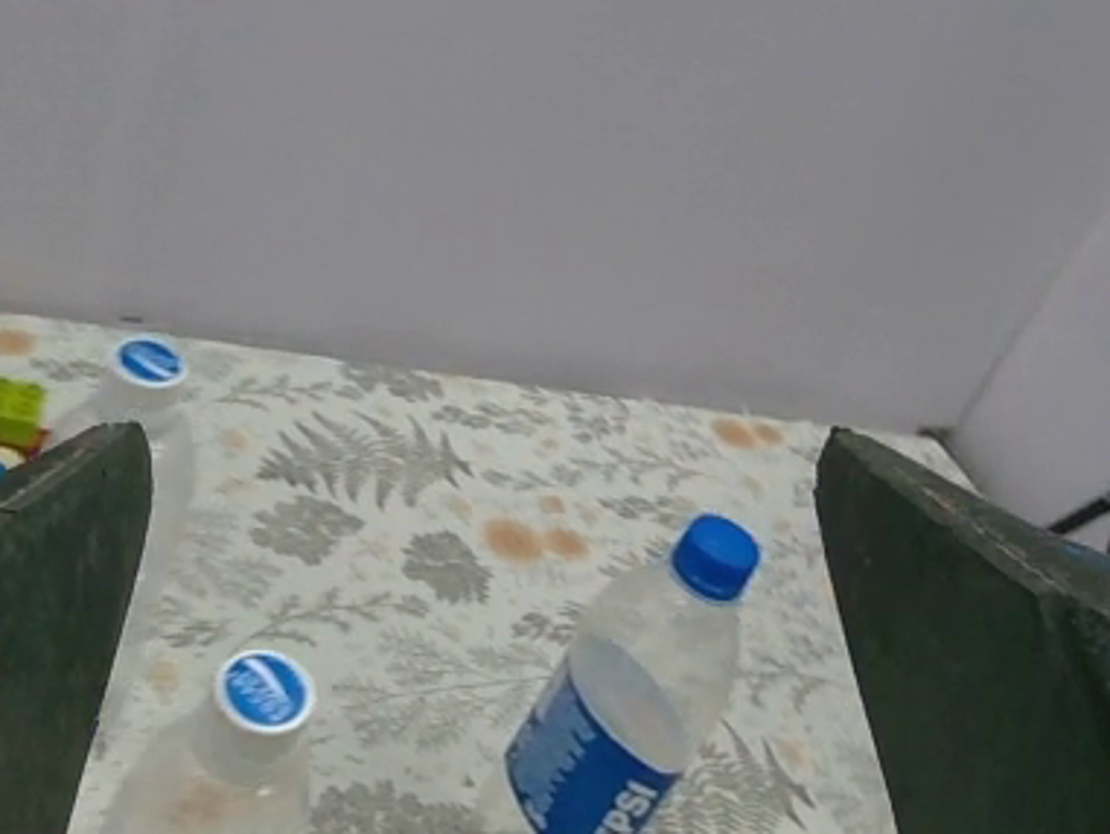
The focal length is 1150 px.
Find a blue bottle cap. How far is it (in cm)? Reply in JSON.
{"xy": [715, 555], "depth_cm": 41.9}
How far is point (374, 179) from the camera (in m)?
0.802
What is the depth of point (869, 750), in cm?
70.5
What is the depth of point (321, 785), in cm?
55.2
